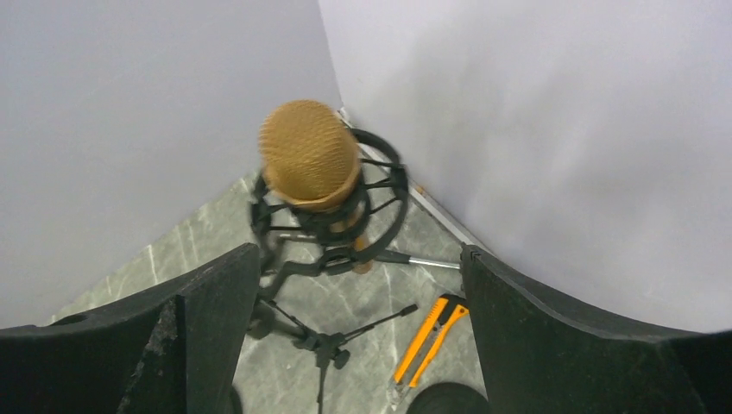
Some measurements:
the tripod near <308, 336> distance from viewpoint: 31.9 cm
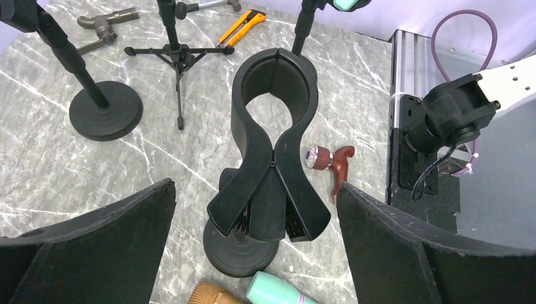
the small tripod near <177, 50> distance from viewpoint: 43.5 cm
